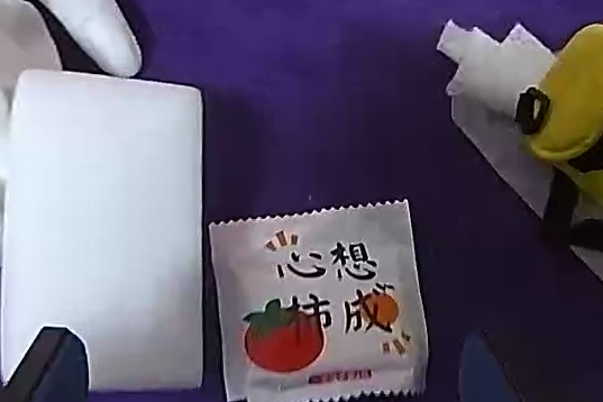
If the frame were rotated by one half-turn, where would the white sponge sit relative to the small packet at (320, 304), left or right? Right
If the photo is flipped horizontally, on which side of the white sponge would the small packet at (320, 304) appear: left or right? Left
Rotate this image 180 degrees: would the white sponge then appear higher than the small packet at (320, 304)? No
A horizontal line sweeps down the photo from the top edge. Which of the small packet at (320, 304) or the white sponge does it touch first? The white sponge
